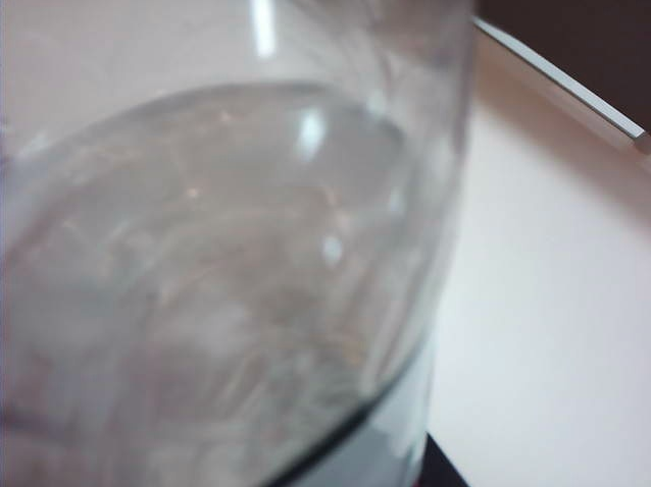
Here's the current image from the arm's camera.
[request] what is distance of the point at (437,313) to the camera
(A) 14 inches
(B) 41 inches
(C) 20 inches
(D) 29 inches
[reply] A
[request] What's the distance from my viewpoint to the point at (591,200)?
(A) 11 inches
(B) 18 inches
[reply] B
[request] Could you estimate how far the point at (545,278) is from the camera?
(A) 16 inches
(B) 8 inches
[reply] A
